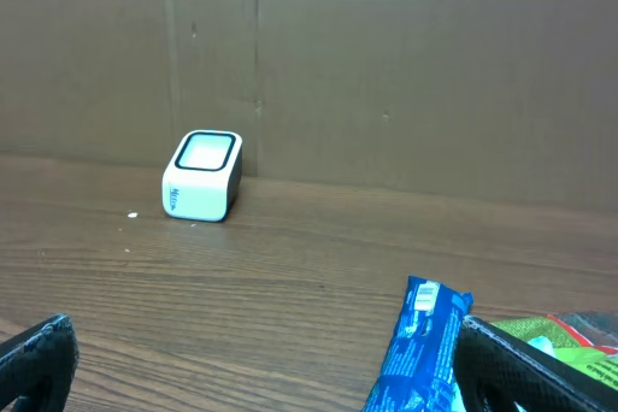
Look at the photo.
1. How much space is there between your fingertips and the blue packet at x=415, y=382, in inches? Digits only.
8.3
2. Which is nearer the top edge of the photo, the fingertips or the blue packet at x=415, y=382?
the fingertips
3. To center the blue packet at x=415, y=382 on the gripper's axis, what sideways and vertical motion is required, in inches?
3.9 right, 5.9 down
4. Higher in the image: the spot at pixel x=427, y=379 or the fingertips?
the fingertips
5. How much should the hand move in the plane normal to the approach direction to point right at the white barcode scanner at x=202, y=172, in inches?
3.1 left, 4.5 down
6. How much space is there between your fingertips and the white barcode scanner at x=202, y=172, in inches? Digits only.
16.6
